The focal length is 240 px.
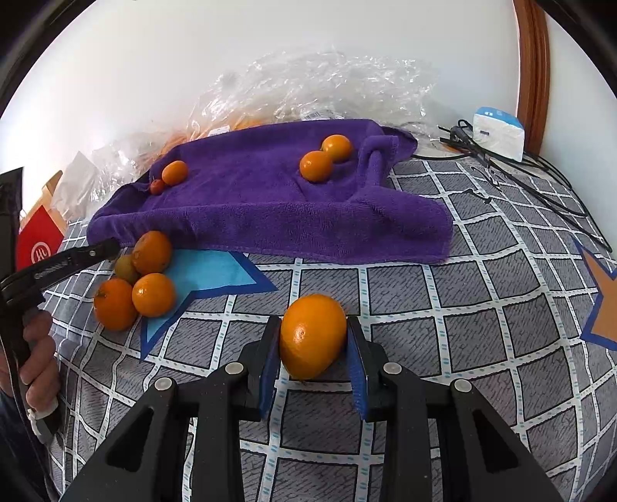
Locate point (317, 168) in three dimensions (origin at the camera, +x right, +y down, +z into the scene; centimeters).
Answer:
(0.4, -8.7, 20.7)

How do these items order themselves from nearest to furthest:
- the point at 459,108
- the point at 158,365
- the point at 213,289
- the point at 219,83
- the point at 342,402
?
the point at 342,402
the point at 158,365
the point at 213,289
the point at 219,83
the point at 459,108

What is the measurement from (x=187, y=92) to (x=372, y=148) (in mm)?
464

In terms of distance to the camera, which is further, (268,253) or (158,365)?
(268,253)

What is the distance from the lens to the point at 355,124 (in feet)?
0.852

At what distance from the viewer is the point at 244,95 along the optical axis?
0.345m

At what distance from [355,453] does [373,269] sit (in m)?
0.108

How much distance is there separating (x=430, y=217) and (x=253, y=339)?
0.130 metres

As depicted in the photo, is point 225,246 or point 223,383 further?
point 225,246

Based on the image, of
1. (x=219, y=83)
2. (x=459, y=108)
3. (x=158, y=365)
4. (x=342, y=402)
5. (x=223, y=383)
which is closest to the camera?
(x=223, y=383)

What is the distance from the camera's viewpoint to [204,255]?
18.1 centimetres

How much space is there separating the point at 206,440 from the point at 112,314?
0.145 meters

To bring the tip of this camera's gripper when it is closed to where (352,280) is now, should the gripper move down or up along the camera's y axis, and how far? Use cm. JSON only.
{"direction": "up", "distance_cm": 2.5}

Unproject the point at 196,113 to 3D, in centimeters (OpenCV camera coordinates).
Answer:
(-22.8, -28.9, 35.4)

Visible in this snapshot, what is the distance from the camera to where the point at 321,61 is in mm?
310

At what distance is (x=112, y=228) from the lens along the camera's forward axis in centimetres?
19.8

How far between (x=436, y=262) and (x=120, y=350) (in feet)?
0.785

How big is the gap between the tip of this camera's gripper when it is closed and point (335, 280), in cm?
3.4

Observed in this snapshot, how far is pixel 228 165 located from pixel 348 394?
0.302m

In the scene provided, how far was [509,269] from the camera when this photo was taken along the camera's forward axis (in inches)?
4.83

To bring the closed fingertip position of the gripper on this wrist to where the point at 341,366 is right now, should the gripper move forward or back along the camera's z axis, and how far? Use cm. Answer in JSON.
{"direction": "back", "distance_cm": 1.9}

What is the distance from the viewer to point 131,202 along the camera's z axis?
252mm

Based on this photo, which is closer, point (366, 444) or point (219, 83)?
point (366, 444)

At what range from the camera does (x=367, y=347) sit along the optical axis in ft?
0.282

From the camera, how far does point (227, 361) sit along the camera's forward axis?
0.391 feet

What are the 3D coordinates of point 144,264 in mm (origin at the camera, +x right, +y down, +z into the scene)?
(-140, 2, 160)

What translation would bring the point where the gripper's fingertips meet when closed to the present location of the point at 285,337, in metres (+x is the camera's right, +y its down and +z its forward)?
(-0.013, -0.004, -0.031)
